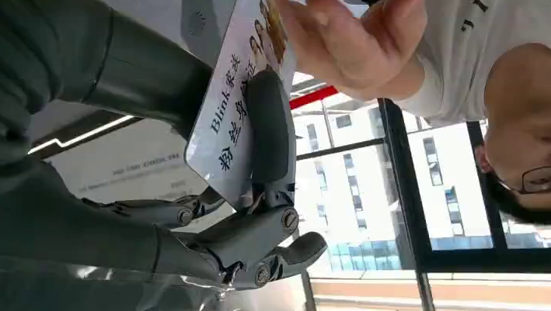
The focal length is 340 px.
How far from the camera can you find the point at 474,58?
26.69 inches

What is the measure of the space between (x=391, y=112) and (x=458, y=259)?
151.4 centimetres

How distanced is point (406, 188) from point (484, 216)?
0.698 meters

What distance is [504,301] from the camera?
3230 mm

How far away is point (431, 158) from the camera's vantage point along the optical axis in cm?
325.4

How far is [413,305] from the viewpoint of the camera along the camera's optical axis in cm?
359.1

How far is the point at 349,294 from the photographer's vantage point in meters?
3.949

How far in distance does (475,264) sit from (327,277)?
161.2 cm

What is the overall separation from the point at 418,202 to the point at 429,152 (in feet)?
1.654

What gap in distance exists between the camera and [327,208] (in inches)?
156.48

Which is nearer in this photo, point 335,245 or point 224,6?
point 224,6

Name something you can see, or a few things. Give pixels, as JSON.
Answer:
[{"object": "white card", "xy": [242, 91]}]

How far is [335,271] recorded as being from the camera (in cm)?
400.1

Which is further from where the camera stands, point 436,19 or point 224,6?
point 224,6

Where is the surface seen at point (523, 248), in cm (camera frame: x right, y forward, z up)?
(210.6, 290.0, -79.4)

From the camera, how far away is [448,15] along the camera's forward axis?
0.672 metres

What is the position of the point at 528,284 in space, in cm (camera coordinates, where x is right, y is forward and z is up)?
(231.3, 312.6, -118.4)

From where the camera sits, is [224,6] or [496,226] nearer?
[224,6]
